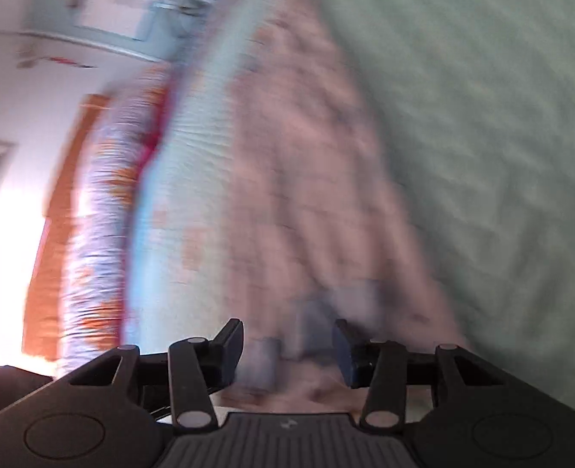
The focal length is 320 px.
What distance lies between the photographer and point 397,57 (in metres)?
0.177

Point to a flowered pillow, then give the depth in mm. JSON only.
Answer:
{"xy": [93, 237], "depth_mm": 1000}

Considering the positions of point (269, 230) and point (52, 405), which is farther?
point (269, 230)

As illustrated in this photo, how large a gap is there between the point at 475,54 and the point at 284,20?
309mm

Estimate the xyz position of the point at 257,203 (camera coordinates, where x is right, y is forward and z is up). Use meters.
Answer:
(-0.026, 0.279, 0.026)

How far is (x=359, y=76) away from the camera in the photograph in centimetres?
20.4

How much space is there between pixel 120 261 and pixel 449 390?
3.700 feet

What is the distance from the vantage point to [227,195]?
38.8cm

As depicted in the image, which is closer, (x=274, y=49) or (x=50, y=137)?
(x=274, y=49)

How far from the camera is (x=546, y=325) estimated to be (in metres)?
0.082

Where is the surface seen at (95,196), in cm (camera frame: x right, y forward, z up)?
(-73.6, 107.0, 15.3)

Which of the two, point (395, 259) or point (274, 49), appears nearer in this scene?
point (395, 259)

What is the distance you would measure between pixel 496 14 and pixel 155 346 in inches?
28.40

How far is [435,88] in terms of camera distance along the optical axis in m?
0.148

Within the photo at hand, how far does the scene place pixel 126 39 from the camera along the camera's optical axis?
2.008 metres

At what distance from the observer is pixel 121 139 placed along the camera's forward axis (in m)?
1.165

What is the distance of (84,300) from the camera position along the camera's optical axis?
35.37 inches

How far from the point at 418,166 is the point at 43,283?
155.9 cm
